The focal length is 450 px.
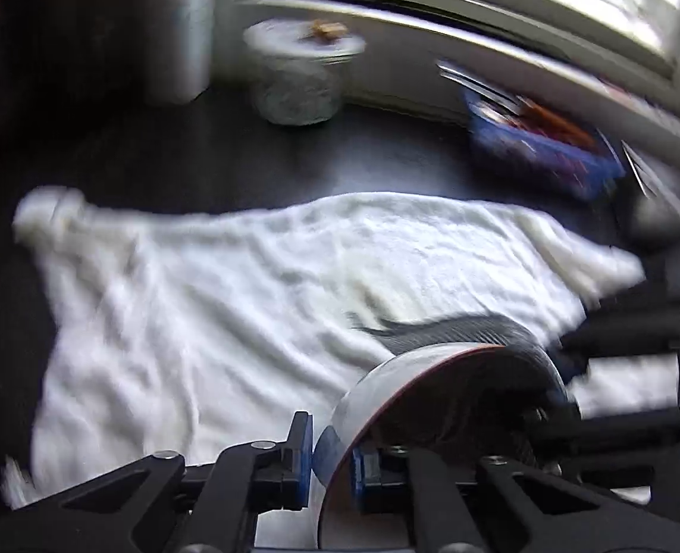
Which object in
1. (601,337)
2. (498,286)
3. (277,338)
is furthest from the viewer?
(498,286)

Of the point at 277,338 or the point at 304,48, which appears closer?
the point at 277,338

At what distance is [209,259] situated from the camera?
0.276 m

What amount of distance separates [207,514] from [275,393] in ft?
0.518

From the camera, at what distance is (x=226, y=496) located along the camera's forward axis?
0.233ft

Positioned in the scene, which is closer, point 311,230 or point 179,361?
point 179,361

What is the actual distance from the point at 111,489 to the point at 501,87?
1.611 ft

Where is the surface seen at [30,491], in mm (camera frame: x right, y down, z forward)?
(-153, 102, 158)

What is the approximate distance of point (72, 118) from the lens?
15.24 inches

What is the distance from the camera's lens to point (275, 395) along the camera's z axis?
0.220m

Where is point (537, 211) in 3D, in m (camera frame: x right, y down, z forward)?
(0.184, -0.063, 0.381)

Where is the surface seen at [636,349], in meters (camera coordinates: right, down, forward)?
(0.115, 0.026, 0.142)

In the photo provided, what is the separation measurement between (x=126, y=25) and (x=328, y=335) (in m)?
0.408

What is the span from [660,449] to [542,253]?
25.4cm

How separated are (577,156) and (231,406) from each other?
0.367 meters

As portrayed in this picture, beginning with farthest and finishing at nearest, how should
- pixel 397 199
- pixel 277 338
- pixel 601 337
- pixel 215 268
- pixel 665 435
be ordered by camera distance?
pixel 397 199
pixel 215 268
pixel 277 338
pixel 601 337
pixel 665 435

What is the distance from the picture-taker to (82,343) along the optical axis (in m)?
0.212

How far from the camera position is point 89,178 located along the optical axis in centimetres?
32.1

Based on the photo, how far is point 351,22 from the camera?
16.38 inches

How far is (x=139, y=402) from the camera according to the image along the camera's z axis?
0.641 ft

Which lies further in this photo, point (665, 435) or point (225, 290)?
point (225, 290)

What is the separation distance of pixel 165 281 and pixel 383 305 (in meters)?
0.135

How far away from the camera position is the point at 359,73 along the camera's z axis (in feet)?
1.482
